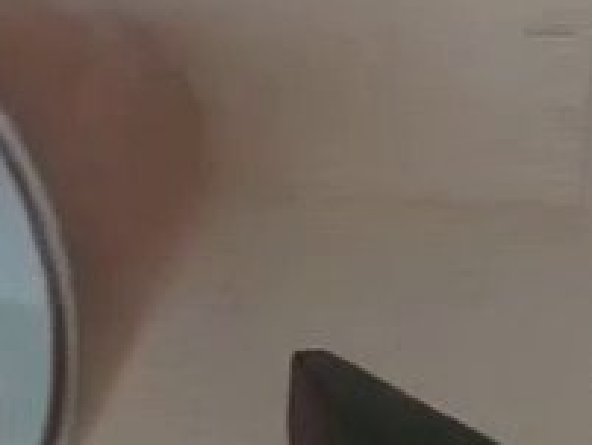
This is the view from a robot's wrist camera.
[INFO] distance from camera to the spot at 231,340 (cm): 22
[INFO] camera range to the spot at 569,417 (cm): 22
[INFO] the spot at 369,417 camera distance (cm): 9
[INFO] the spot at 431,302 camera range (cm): 22
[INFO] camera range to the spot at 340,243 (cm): 22
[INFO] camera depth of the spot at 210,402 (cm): 23
